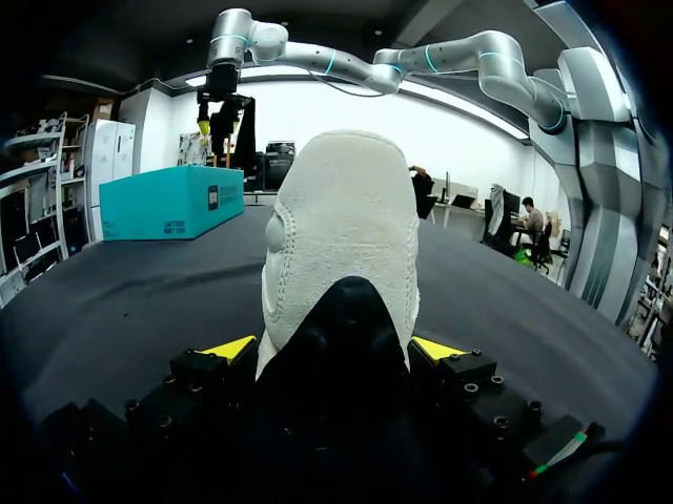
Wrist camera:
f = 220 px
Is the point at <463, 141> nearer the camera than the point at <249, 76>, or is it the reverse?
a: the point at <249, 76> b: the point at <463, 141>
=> a
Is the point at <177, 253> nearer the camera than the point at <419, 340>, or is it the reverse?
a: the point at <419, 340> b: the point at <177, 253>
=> a
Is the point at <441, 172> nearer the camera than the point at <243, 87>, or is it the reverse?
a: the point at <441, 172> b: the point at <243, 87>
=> b
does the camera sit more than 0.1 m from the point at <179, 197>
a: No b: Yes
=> b
